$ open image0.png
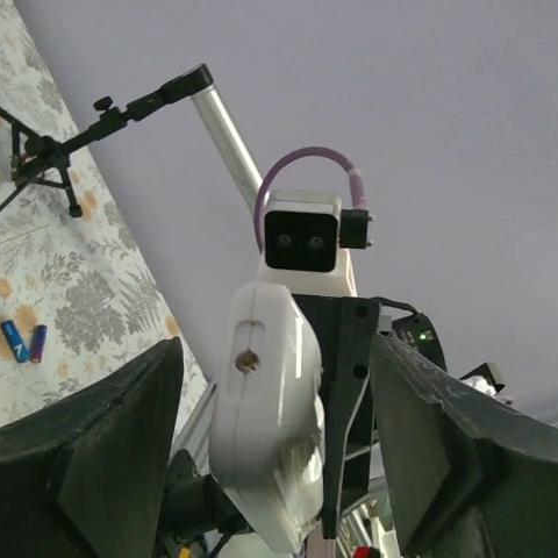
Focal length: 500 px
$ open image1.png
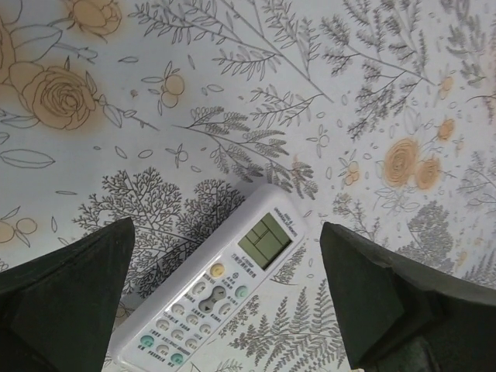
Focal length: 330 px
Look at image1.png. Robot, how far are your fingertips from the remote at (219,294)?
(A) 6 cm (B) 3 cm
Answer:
A
